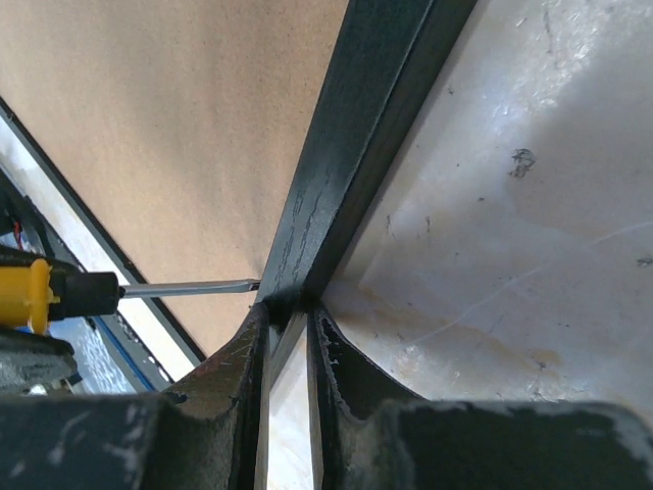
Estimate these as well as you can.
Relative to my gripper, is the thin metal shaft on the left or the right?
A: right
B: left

B: left

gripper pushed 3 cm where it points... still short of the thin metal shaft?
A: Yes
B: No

B: No

